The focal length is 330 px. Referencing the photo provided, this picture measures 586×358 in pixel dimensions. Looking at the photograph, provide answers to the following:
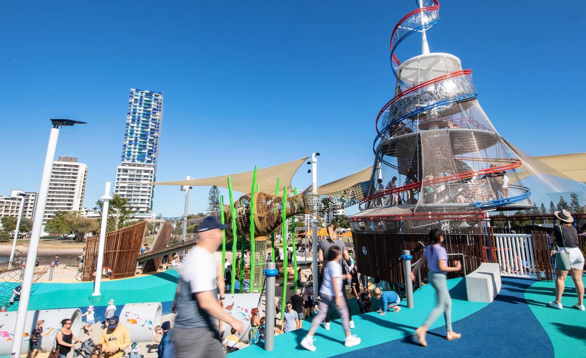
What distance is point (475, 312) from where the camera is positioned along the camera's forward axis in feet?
17.8

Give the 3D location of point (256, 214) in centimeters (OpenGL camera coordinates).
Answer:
(-127, -123, -1186)

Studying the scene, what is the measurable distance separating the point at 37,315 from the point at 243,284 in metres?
7.60

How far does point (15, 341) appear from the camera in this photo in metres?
4.58

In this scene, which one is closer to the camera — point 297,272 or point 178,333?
point 178,333

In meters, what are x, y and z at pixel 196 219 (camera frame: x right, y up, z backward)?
(-10.11, -4.18, -35.54)

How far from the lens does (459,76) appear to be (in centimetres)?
1351

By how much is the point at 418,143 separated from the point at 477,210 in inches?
172

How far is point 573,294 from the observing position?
6.20 metres

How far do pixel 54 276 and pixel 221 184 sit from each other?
12031mm

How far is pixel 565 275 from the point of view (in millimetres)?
5291

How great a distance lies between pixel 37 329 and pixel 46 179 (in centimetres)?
515

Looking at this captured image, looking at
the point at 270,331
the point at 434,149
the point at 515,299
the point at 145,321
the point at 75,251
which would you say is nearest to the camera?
the point at 270,331

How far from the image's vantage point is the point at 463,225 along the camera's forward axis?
9198 millimetres

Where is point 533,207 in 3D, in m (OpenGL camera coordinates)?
(8.42, -1.00, -11.27)

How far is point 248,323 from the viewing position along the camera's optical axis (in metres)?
8.07

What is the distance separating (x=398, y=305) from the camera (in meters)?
6.24

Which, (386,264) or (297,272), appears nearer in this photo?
(386,264)

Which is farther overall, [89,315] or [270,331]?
[89,315]

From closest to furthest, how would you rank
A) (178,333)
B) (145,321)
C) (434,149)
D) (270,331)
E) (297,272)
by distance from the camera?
1. (178,333)
2. (270,331)
3. (145,321)
4. (434,149)
5. (297,272)

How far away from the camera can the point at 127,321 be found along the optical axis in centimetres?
915

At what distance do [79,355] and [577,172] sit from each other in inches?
872

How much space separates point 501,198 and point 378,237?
4487 mm
